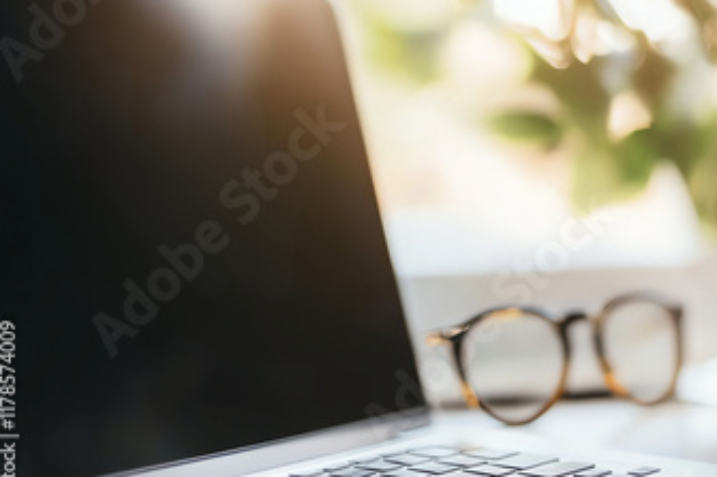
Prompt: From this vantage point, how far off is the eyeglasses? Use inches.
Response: approx. 27.9 inches

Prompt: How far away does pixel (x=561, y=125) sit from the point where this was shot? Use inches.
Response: approx. 27.5 inches

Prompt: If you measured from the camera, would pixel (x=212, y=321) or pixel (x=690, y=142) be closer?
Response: pixel (x=212, y=321)

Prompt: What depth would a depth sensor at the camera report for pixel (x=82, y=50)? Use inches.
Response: approx. 20.3 inches

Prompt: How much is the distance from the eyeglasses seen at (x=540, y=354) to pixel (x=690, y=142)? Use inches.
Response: approx. 4.7 inches

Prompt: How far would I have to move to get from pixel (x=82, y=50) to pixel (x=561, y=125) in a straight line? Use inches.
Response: approx. 9.7 inches

